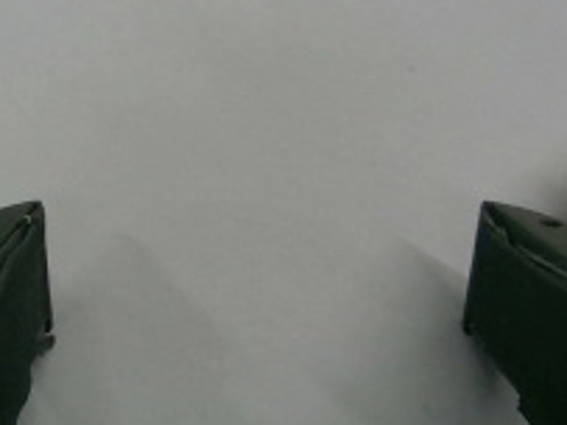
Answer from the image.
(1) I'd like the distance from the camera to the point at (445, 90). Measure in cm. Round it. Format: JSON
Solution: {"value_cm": 14}
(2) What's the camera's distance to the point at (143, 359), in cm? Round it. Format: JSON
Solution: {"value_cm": 10}
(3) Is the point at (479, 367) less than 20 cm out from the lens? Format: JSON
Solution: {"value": true}
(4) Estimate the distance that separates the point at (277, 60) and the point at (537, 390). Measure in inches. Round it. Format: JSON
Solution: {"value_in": 3}
